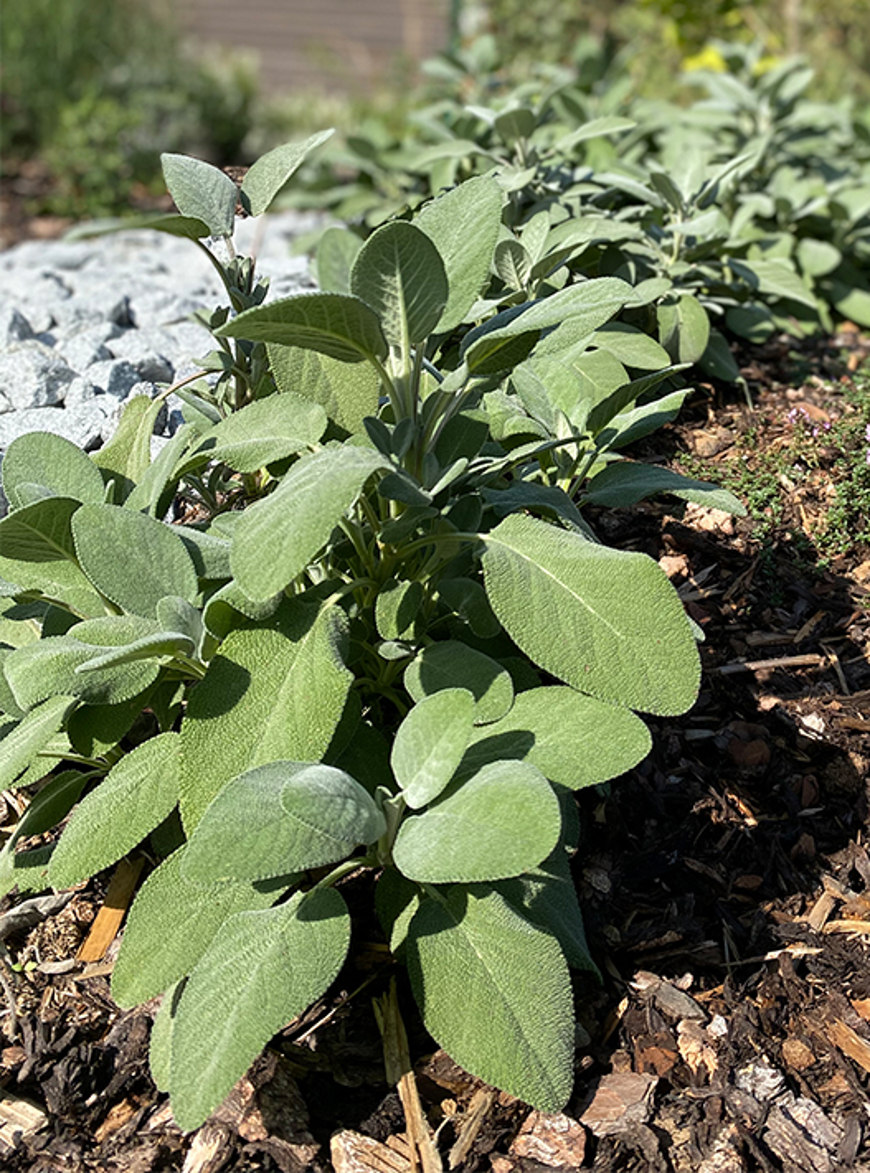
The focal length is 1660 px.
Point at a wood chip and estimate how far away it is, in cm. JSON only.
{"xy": [111, 911], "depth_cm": 66.9}
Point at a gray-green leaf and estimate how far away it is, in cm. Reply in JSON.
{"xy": [251, 993], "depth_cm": 55.2}
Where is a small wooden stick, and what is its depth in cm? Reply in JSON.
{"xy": [775, 664], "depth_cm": 73.5}
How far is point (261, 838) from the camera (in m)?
0.540
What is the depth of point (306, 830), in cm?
54.7
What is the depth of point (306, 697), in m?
0.577
